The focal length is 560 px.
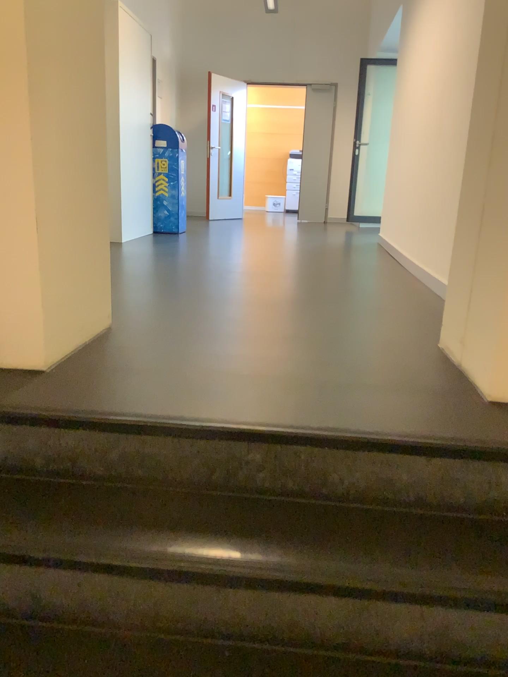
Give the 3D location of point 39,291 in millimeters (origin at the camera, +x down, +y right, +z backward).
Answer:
(-113, -597, -1576)

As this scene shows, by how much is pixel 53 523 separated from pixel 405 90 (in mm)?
3707

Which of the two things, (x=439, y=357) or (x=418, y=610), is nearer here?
(x=418, y=610)

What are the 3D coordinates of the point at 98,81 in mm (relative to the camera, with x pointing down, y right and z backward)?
(-823, -512, -1858)

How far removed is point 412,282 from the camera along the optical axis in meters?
3.38

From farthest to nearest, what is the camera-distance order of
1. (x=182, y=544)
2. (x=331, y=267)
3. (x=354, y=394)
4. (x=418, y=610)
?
(x=331, y=267) → (x=354, y=394) → (x=182, y=544) → (x=418, y=610)

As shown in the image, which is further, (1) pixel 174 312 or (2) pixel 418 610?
(1) pixel 174 312

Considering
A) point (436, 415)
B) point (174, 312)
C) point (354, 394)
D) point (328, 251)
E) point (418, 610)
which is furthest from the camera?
point (328, 251)

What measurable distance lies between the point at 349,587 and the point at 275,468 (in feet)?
1.09

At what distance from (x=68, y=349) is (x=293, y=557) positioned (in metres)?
1.01

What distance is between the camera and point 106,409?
1.35m

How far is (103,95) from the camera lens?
1.94 metres

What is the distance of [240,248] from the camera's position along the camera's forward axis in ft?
15.1

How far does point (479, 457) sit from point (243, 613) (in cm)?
62

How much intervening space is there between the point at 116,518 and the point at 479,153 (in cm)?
148

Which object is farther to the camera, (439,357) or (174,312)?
(174,312)

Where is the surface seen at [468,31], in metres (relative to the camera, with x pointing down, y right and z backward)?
(-1.71, 1.23, -3.21)

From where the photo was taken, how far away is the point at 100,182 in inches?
78.0

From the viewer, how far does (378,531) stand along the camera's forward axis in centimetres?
121

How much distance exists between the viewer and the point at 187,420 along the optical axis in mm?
1321

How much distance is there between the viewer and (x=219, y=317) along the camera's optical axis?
2324 mm

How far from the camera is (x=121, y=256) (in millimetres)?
3879

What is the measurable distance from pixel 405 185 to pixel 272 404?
113 inches
